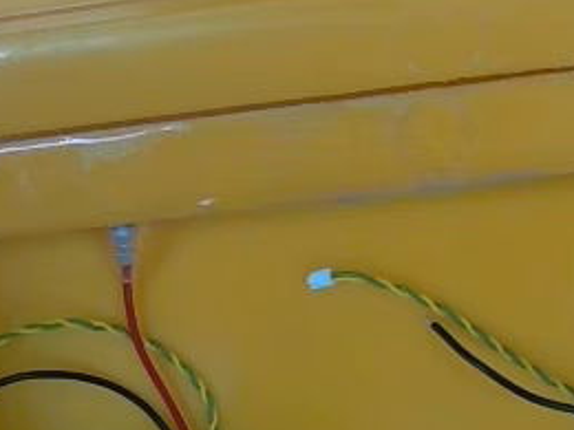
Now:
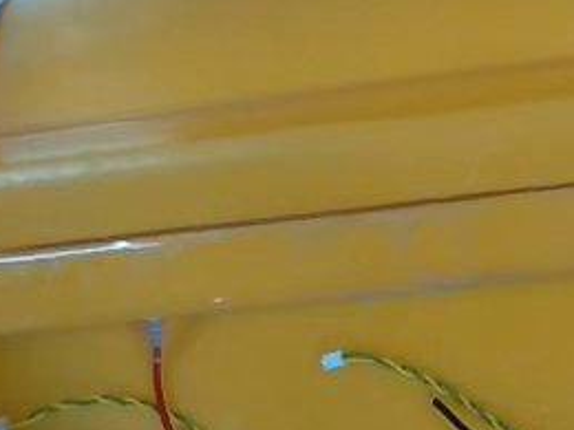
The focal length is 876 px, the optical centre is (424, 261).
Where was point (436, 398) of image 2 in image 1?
[434, 320]
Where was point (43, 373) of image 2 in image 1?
[3, 295]
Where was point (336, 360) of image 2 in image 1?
[324, 279]
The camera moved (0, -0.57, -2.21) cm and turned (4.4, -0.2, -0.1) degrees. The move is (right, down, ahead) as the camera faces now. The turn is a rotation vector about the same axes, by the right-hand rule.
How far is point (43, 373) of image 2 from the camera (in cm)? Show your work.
Match in image 1: (3, 295)
Lens distortion: small
Corrected for the turn = (3, 295) rotated by (-4.4, 0.2, 0.1) degrees = (4, 362)
Shift in x = 4 - 43 = -39 px
Pixels from centre = 4 - 424 = -420 px
Depth = (focal length × move right - pixels from centre × move ahead) / shift = (876 × 0 - (-420) × (-2.21)) / (-39) = (0 - 928.2) / (-39) = -928.2 / (-39) = 23.8 cm
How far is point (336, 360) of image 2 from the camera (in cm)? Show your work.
Match in image 1: (324, 279)
Lens distortion: small
Corrected for the turn = (324, 279) rotated by (-4.4, 0.2, 0.1) degrees = (327, 346)
Shift in y = 346 - 360 = -14 px
Pixels from centre = 346 - 261 = 85 px
Depth = (focal length × move down - pixels from centre × move ahead) / shift = (876 × (-0.57) - 85 × (-2.21)) / (-14) = (-499.32 - (-187.85)) / (-14) = -311.47 / (-14) = 22.2 cm
